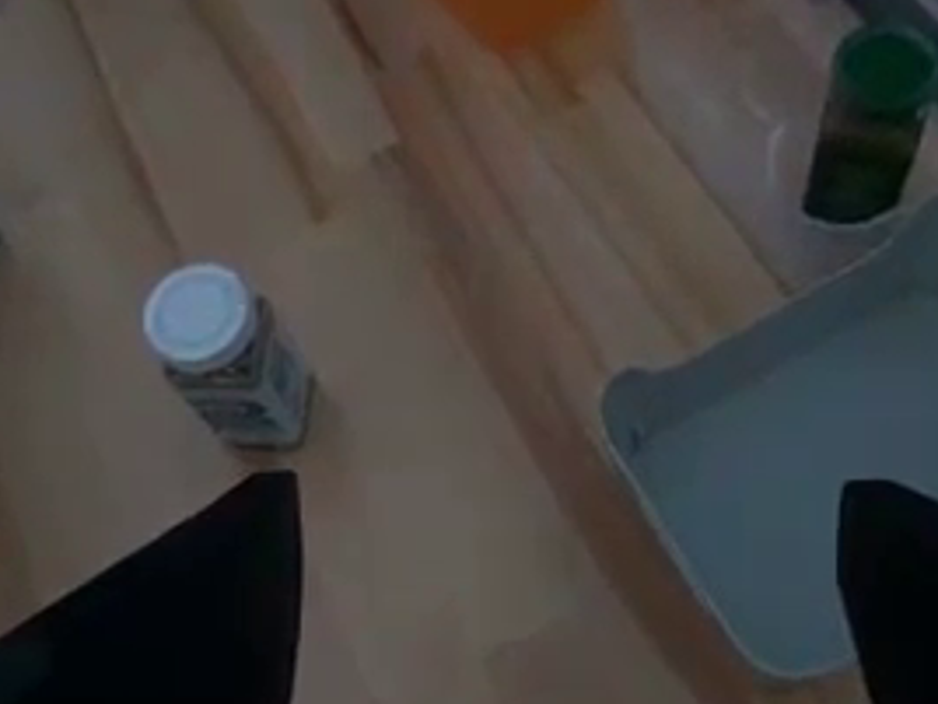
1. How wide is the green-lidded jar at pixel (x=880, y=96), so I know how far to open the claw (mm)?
41 mm.
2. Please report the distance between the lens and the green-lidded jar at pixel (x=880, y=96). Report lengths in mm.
471 mm.
